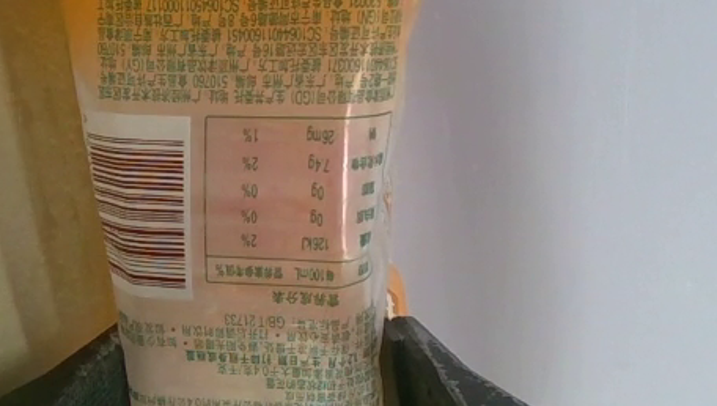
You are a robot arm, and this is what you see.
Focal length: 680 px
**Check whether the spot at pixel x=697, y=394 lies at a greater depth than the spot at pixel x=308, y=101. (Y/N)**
Y

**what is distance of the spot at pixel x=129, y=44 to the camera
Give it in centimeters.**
10.6 centimetres

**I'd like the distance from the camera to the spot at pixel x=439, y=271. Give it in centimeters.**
29.6 centimetres

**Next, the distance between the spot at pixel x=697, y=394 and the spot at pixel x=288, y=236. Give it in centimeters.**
26.9 centimetres

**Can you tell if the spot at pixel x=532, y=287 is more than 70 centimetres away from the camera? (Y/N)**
N

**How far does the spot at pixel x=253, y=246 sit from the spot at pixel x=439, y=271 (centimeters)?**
18.9 centimetres

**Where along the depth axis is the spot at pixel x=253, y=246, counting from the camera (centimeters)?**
11.6 centimetres

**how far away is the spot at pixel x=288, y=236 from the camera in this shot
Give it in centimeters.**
11.5 centimetres

